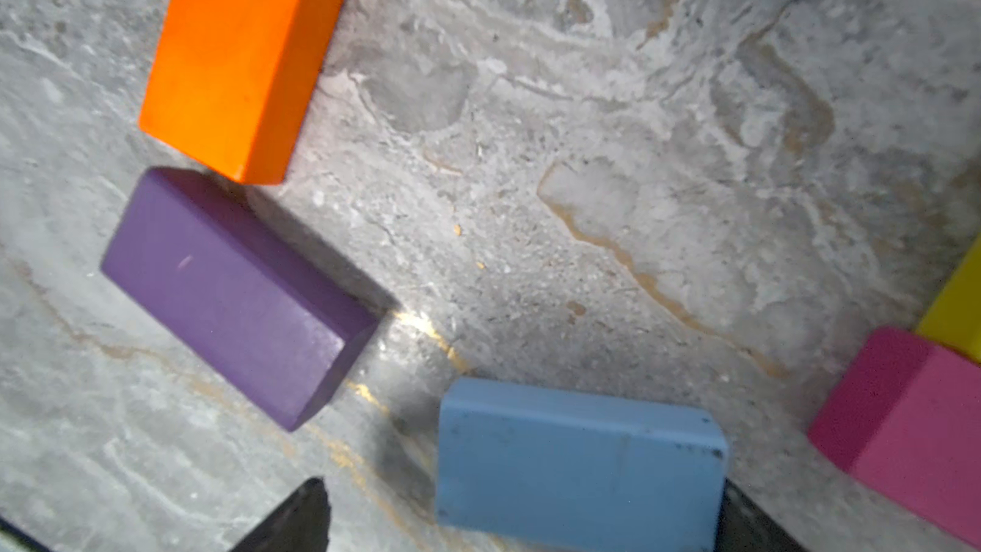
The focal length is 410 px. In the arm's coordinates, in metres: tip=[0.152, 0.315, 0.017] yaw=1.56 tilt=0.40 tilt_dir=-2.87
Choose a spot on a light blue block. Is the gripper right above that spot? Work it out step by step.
Light blue block: at (584, 475)
Spot straight below the gripper: (521, 503)
Gap right in the picture ≈ 0.014 m
Gap up in the picture ≈ 0.011 m
Picture right, in the arm's axes = (cos(yaw), sin(yaw)) = (cos(1.56), sin(1.56)) = (0.011, 1.000)
Picture up, in the arm's axes = (-sin(yaw), cos(yaw)) = (-1.000, 0.011)
Move = gap right * picture right + gap up * picture up = 0.014 * (0.011, 1.000) + 0.011 * (-1.000, 0.011) = (-0.011, 0.014) m
Goal = tip + move = (0.152, 0.315) + (-0.011, 0.014) = (0.141, 0.329) m
Distance to move = sqrt((-0.011)^2 + 0.014^2) = 0.018 m
Lined up (within 0.02 m)? 0.018 < 0.02, so yes
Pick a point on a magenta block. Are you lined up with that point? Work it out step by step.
Magenta block: at (978, 482)
Spot straight below the gripper: (521, 503)
Gap right in the picture ≈ 0.086 m
Gap up in the picture ≈ 0.016 m
Picture right, in the arm's axes = (cos(yaw), sin(yaw)) = (cos(1.56), sin(1.56)) = (0.011, 1.000)
Picture up, in the arm's axes = (-sin(yaw), cos(yaw)) = (-1.000, 0.011)
Move = gap right * picture right + gap up * picture up = 0.086 * (0.011, 1.000) + 0.016 * (-1.000, 0.011) = (-0.015, 0.086) m
Goal = tip + move = (0.152, 0.315) + (-0.015, 0.086) = (0.137, 0.401) m
Distance to move = sqrt((-0.015)^2 + 0.086^2) = 0.087 m
Lined up (within 0.02 m)? 0.087 >= 0.02, so no
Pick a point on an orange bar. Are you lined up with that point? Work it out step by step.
Orange bar: at (248, 36)
Spot straight below the gripper: (521, 503)
Gap right in the picture ≈ -0.058 m
Gap up in the picture ≈ 0.097 m
Picture right, in the arm's axes = (cos(yaw), sin(yaw)) = (cos(1.56), sin(1.56)) = (0.011, 1.000)
Picture up, in the arm's axes = (-sin(yaw), cos(yaw)) = (-1.000, 0.011)
Move = gap right * picture right + gap up * picture up = -0.058 * (0.011, 1.000) + 0.097 * (-1.000, 0.011) = (-0.098, -0.057) m
Goal = tip + move = (0.152, 0.315) + (-0.098, -0.057) = (0.054, 0.258) m
Distance to move = sqrt((-0.098)^2 + (-0.057)^2) = 0.113 m
Lined up (within 0.02 m)? 0.113 >= 0.02, so no
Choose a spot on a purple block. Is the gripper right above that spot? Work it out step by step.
Purple block: at (236, 296)
Spot straight below the gripper: (521, 503)
Gap right in the picture ≈ -0.065 m
Gap up in the picture ≈ 0.044 m
Picture right, in the arm's axes = (cos(yaw), sin(yaw)) = (cos(1.56), sin(1.56)) = (0.011, 1.000)
Picture up, in the arm's axes = (-sin(yaw), cos(yaw)) = (-1.000, 0.011)
Move = gap right * picture right + gap up * picture up = -0.065 * (0.011, 1.000) + 0.044 * (-1.000, 0.011) = (-0.045, -0.065) m
Goal = tip + move = (0.152, 0.315) + (-0.045, -0.065) = (0.107, 0.250) m
Distance to move = sqrt((-0.045)^2 + (-0.065)^2) = 0.079 m
Lined up (within 0.02 m)? 0.079 >= 0.02, so no
